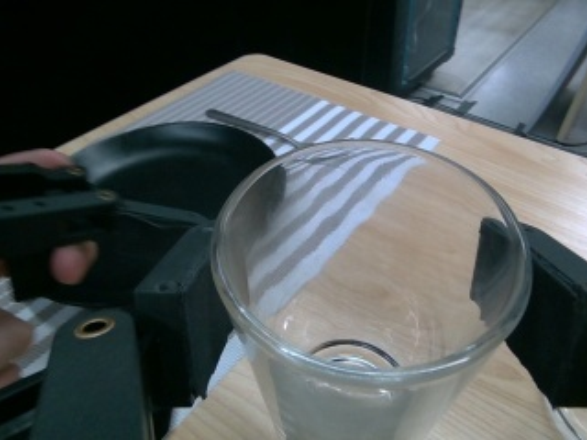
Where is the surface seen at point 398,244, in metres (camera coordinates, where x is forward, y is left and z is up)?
(0.114, -0.031, -0.007)

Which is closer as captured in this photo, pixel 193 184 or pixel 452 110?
pixel 193 184

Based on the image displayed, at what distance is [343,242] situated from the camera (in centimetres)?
12.0

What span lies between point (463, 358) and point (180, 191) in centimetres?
33.0

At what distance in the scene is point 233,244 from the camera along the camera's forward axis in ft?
0.276

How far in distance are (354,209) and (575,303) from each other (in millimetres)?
61

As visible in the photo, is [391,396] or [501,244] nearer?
[391,396]

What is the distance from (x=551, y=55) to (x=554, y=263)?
7.876ft

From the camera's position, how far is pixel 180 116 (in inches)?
18.40

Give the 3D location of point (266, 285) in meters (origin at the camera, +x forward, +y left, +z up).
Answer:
(0.108, 0.007, -0.017)

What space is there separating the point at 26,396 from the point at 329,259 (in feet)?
0.261

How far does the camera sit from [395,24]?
131.3 centimetres

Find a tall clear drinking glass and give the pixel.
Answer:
(371, 275)

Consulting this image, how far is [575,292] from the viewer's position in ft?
0.214

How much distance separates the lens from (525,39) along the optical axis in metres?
2.081

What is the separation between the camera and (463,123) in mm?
412

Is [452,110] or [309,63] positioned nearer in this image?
[309,63]

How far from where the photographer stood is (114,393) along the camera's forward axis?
0.051 meters
